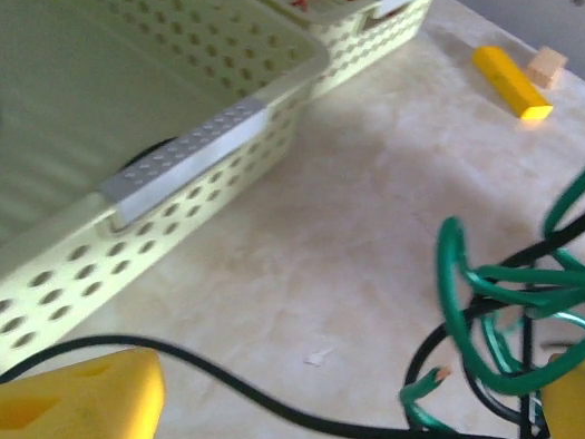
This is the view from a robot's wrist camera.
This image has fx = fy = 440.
The yellow block sits 379 mm from the gripper's fingertips.
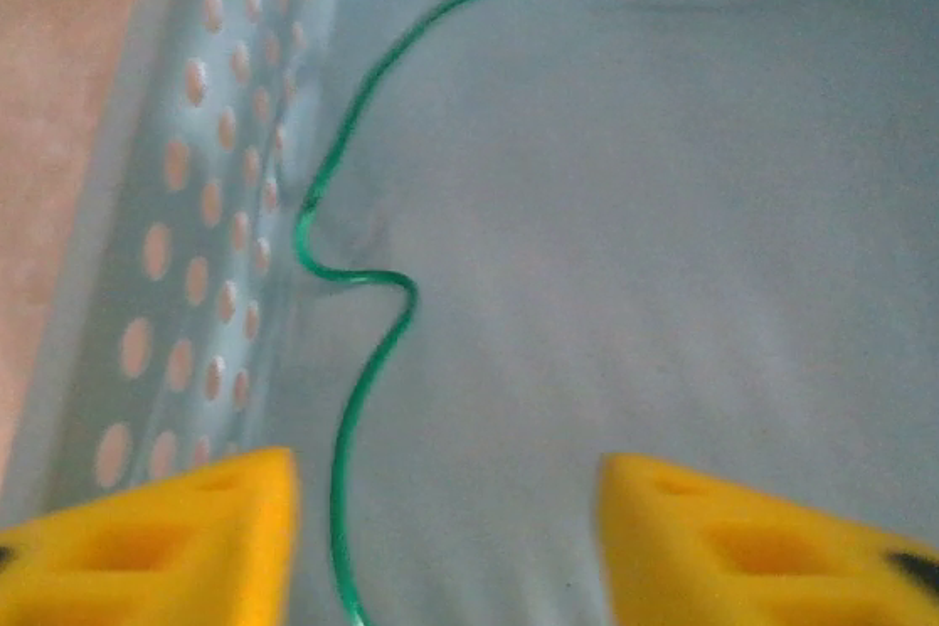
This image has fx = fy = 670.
The pale blue perforated plastic basket located at (190,187) sits 63 mm from the gripper's fingertips.
